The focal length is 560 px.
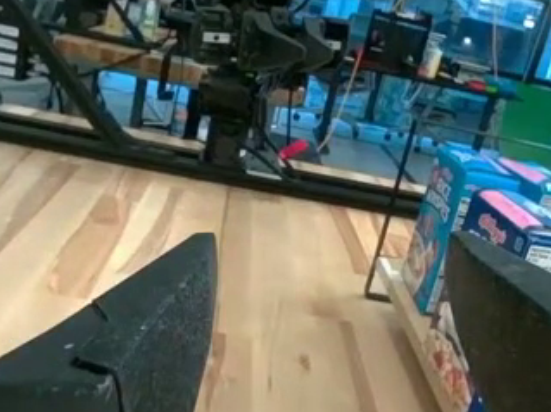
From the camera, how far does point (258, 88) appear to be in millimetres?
708

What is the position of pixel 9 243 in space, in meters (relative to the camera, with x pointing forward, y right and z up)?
(0.465, -0.216, -0.030)

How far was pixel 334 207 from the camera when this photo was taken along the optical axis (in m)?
0.700

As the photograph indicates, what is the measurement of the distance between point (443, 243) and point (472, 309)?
0.340 metres

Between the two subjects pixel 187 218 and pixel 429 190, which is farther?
pixel 187 218

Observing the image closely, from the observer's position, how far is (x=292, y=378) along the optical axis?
0.385 meters

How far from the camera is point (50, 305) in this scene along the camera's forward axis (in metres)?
0.402

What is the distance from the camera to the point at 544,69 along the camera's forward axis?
414.7 cm

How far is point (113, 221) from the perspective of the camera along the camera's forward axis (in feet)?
1.779

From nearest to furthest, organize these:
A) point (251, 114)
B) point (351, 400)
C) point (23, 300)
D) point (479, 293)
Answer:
point (479, 293)
point (351, 400)
point (23, 300)
point (251, 114)

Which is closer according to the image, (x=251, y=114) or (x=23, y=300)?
(x=23, y=300)

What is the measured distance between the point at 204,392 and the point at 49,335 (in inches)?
12.02

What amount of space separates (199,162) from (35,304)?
347 mm

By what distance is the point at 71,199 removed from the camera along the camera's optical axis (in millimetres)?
569

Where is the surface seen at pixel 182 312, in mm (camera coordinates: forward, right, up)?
(82, -13, -15)

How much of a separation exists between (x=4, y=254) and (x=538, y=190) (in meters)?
0.414

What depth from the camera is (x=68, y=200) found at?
56.3cm

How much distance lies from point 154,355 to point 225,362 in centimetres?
32.7

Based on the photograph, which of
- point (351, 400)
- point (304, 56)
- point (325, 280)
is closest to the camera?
point (351, 400)

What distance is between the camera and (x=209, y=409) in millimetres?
344

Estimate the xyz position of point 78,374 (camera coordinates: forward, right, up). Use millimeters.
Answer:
(59, -20, -17)

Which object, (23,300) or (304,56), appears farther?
(304,56)
